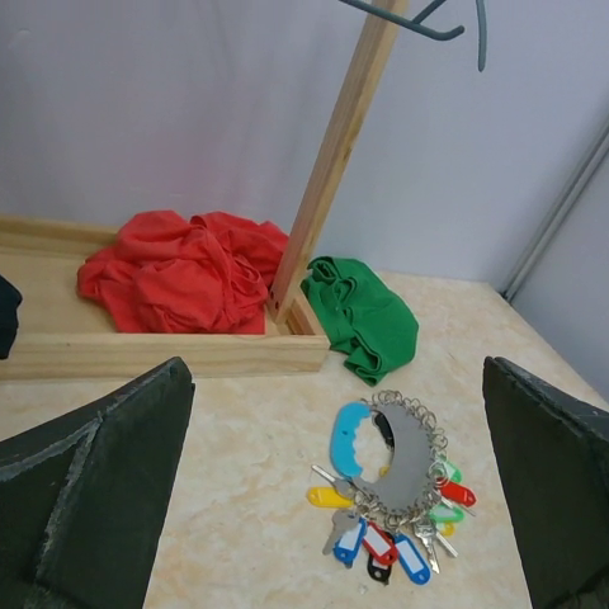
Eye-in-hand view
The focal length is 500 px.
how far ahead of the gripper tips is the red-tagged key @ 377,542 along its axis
4.7 centimetres along the approach axis.
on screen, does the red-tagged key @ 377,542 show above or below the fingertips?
The red-tagged key @ 377,542 appears below the fingertips in the shot.
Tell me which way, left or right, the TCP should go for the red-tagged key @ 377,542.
From what I can see, right.
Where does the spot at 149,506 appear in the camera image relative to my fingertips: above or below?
The spot at 149,506 appears below the fingertips in the camera image.
